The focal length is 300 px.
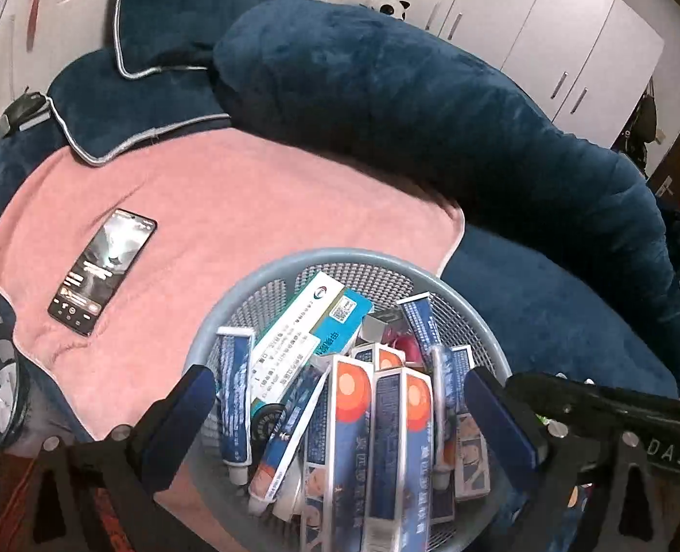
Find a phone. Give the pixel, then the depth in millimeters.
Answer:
(100,270), 238 millimeters

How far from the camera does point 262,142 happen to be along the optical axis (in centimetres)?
50.1

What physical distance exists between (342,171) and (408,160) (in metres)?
0.12

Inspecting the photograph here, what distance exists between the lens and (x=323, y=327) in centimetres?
21.2

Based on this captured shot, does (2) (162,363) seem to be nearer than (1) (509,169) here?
Yes

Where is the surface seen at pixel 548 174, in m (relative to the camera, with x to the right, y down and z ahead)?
(0.364, -0.181, 0.410)

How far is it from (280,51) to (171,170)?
0.969ft

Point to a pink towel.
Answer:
[228,202]

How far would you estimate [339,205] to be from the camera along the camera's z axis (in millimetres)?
429

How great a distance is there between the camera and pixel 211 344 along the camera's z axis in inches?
6.89

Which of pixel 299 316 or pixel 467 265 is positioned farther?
pixel 467 265

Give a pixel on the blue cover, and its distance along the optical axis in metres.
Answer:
(562, 299), 0.473 metres

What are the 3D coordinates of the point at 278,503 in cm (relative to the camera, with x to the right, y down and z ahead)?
(-3.7, 13.2, 13.4)

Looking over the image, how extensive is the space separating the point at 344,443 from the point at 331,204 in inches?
13.46

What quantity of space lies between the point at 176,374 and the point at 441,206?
1.674 ft

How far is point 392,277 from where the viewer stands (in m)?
0.27

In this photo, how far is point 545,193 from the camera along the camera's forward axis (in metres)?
0.43

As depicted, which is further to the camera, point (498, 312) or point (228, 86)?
point (228, 86)

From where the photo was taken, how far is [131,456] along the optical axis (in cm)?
5.4

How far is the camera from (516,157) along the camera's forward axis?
1.355 feet
